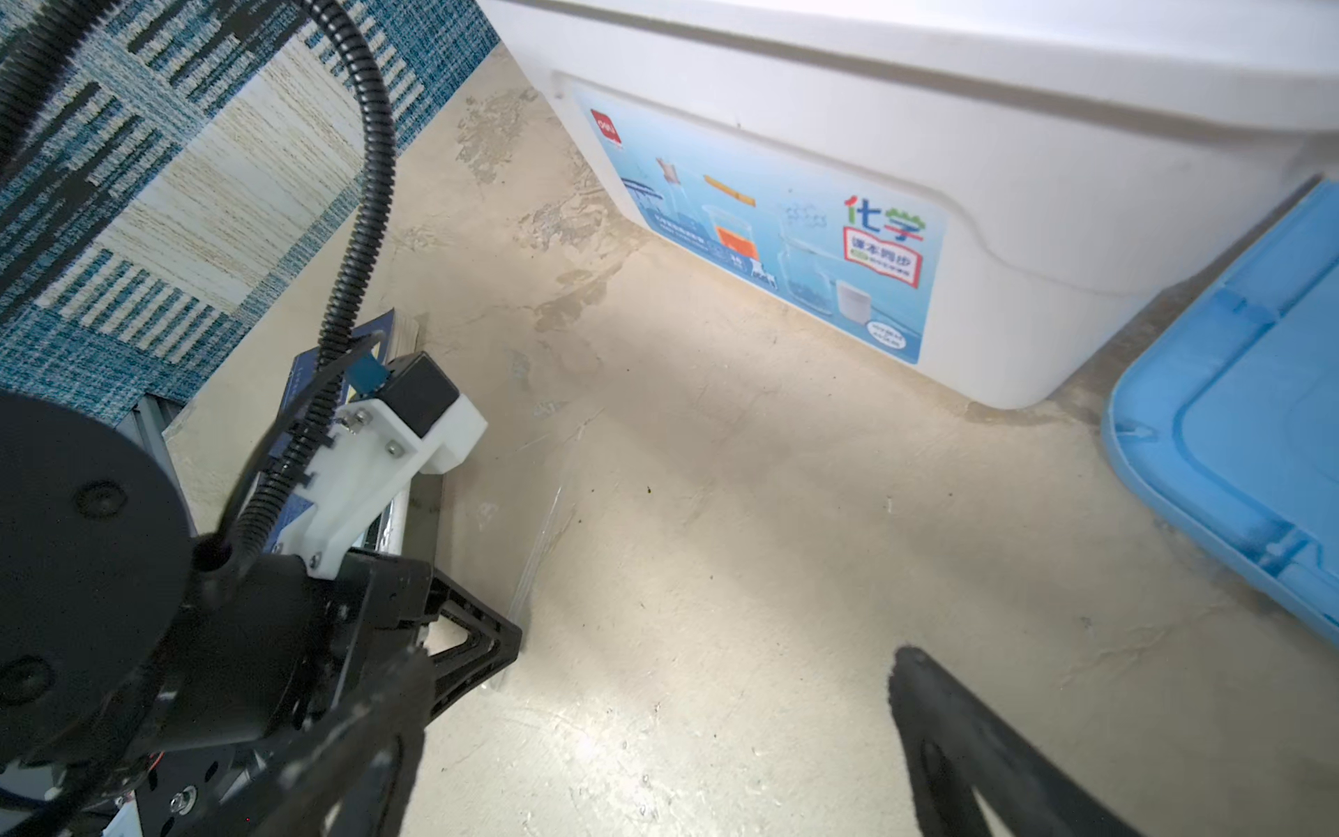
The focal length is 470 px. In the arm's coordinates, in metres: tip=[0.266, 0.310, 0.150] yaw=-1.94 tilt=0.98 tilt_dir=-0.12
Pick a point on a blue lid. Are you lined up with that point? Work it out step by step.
Blue lid: at (1220, 425)
Where the gripper would land if it went straight down: (761, 673)
Offset right in the image ≈ 0.185 m
Offset up in the image ≈ 0.079 m
Image right, in the arm's axes = (cos(yaw), sin(yaw)) = (cos(-1.94), sin(-1.94)) = (-0.361, -0.933)
Image up, in the arm's axes = (-sin(yaw), cos(yaw)) = (0.933, -0.361)
Move = offset right * image right + offset up * image up = 0.185 * (-0.361, -0.933) + 0.079 * (0.933, -0.361) = (0.007, -0.201) m
New position = tip + move = (0.266, 0.310) + (0.007, -0.201) = (0.273, 0.109) m
Length of the move = sqrt(0.007^2 + (-0.201)^2) = 0.201 m
Lined up (within 0.02 m)? 0.201 >= 0.02, so no
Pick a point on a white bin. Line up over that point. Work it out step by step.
White bin: at (1071, 144)
Where the gripper would land if it went straight down: (761, 673)
Offset right in the image ≈ 0.095 m
Offset up in the image ≈ 0.092 m
Image right, in the arm's axes = (cos(yaw), sin(yaw)) = (cos(-1.94), sin(-1.94)) = (-0.361, -0.933)
Image up, in the arm's axes = (-sin(yaw), cos(yaw)) = (0.933, -0.361)
Move = offset right * image right + offset up * image up = 0.095 * (-0.361, -0.933) + 0.092 * (0.933, -0.361) = (0.052, -0.122) m
New position = tip + move = (0.266, 0.310) + (0.052, -0.122) = (0.318, 0.188) m
Length of the move = sqrt(0.052^2 + (-0.122)^2) = 0.133 m
Already lined up (within 0.02 m)? 0.133 >= 0.02, so no
